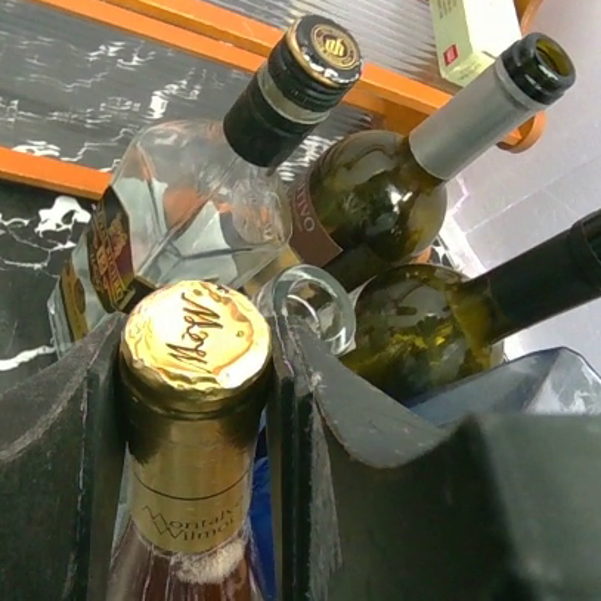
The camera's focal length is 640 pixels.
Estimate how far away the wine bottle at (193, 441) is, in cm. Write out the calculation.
Physical span ≈ 2.4 cm
Endpoints: (127, 439), (254, 443)
Span in the image = √((254 - 127)² + (443 - 439)²) = 127 px
Depth = focal length · physical span / span in the image = 640 · 2.4 / 127 = 12.1 cm
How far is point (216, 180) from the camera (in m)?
0.25
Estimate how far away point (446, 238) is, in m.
0.63
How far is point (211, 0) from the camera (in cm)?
39.2
